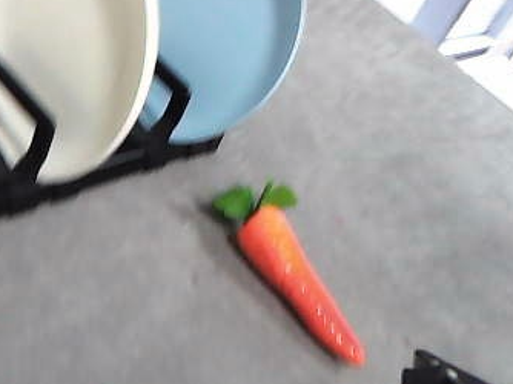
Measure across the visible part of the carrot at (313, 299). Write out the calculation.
Actual size ≈ 16.9 cm
Opposite edges: (247, 188), (352, 363)
Apparent size = √((352 - 247)² + (363 - 188)²) = 204 px
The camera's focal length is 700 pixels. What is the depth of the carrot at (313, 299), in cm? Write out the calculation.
Depth = focal length × actual size / apparent size = 700 × 16.9 / 204 = 58.0 cm
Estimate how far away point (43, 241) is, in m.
0.51
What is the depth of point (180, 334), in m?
0.49
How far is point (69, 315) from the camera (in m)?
0.47
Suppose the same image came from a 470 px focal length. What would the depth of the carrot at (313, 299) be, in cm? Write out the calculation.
Depth = focal length × actual size / apparent size = 470 × 16.9 / 204 = 38.9 cm
